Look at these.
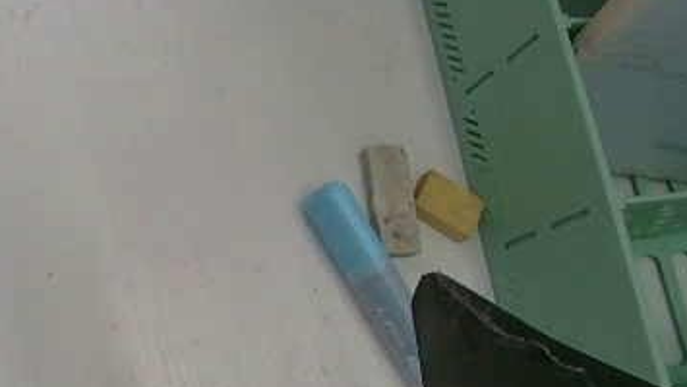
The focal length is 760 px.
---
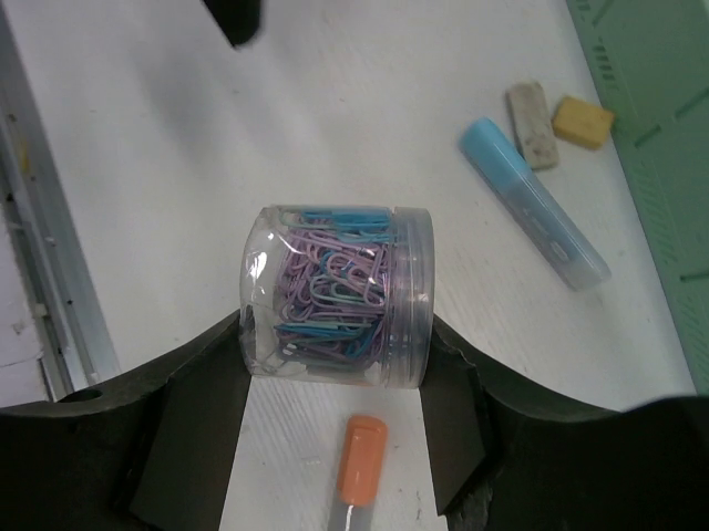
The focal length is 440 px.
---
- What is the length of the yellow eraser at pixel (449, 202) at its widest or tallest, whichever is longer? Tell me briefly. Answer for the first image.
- I make the yellow eraser at pixel (449, 202) about 3.6 centimetres.
